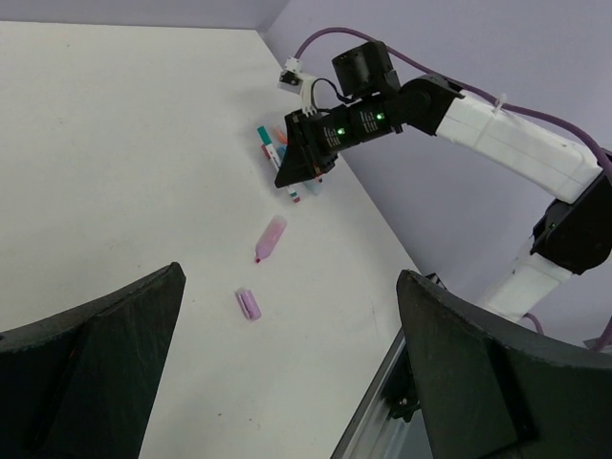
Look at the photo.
When the point at (133,376) and the point at (320,129) are compared by distance to the camera, the closer is the point at (133,376).
When the point at (36,350) and the point at (412,337) are compared by distance to the camera, the closer is the point at (36,350).
When the point at (359,61) and the point at (167,297) are compared by distance to the camera, the closer is the point at (167,297).
